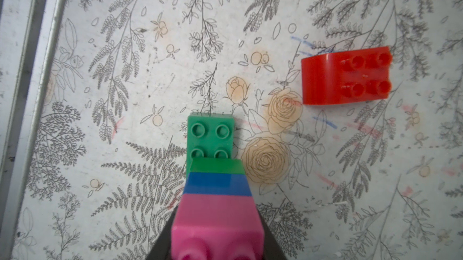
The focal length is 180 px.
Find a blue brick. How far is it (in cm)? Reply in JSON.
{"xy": [202, 183], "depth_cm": 8.7}
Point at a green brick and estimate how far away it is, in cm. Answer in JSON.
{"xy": [209, 130], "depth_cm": 12.1}
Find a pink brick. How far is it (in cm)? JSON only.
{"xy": [216, 227], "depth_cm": 6.1}
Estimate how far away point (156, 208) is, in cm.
14.9
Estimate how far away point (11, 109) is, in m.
0.141
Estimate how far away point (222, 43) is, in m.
0.132
